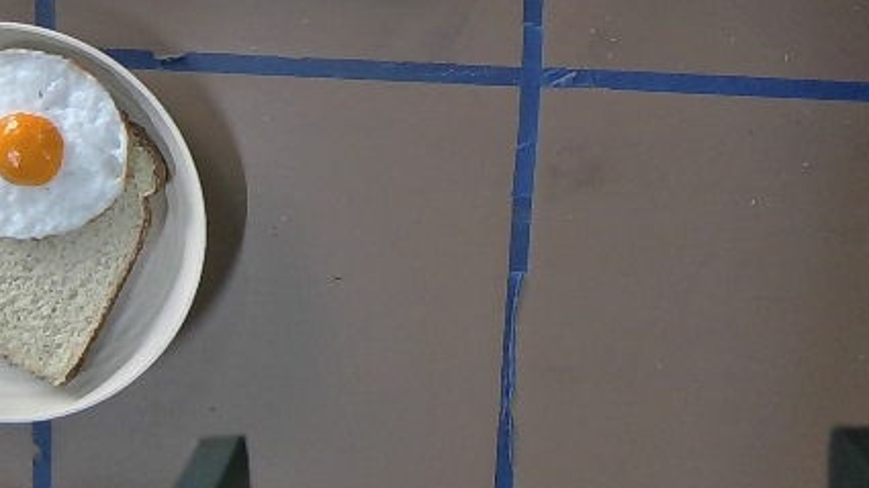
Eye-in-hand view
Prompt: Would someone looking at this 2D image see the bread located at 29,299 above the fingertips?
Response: yes

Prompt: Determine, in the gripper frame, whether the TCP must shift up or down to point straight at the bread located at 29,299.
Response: down

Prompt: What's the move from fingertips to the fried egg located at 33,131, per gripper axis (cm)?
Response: left by 21.5 cm, then up by 1.5 cm, then forward by 29.1 cm

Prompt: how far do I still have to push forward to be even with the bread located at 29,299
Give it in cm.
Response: 30.3 cm

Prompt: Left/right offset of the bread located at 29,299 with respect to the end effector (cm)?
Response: left by 22.6 cm

